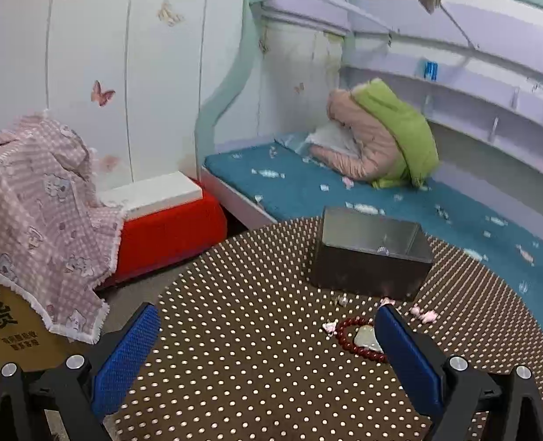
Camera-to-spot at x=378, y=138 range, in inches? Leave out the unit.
48.3
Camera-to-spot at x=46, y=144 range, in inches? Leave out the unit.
26.4
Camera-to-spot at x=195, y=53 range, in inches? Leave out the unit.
45.8
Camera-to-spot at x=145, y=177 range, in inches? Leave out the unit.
52.4
